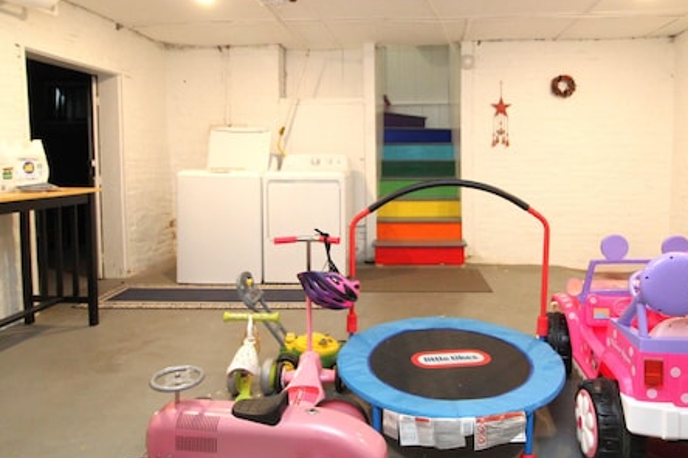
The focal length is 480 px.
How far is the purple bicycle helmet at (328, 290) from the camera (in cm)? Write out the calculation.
Edges: (299, 281), (359, 285)
Physical size ≈ 26.4 cm
Apparent size = √((359 − 299)² + (285 − 281)²) = 60 px
Distance = focal length × physical size / apparent size = 480 × 26.4 / 60 = 211.2 cm
